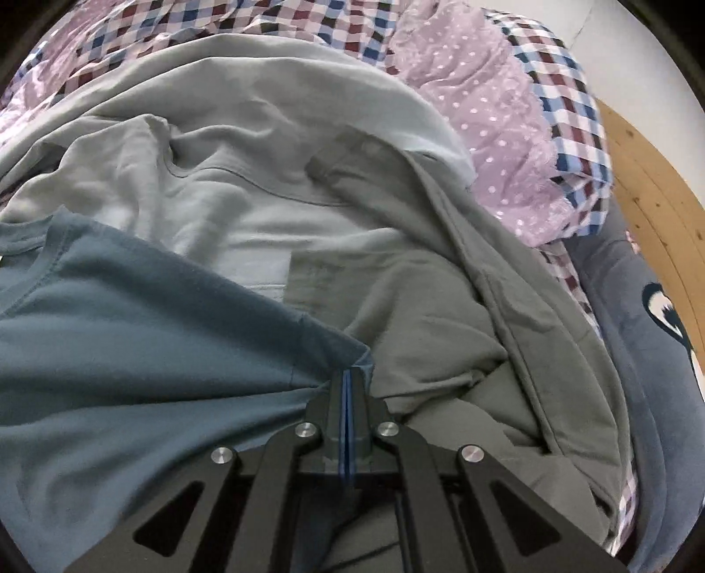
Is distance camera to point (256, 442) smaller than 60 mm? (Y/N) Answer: N
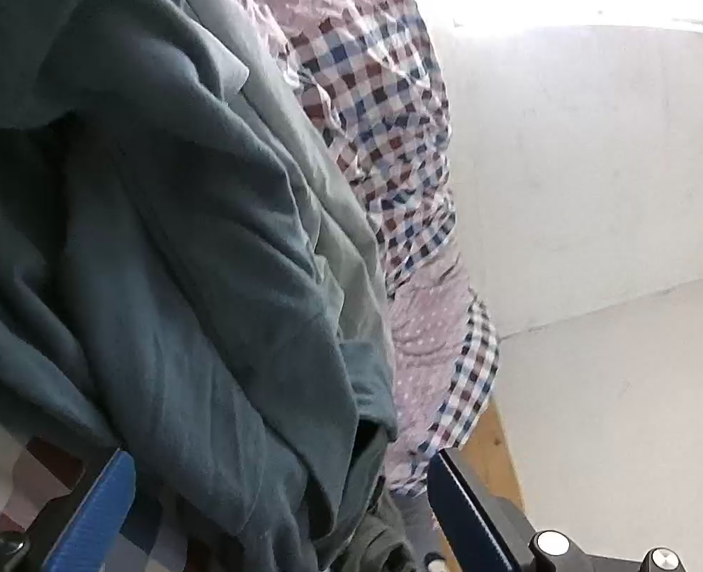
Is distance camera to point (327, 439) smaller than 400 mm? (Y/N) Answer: Y
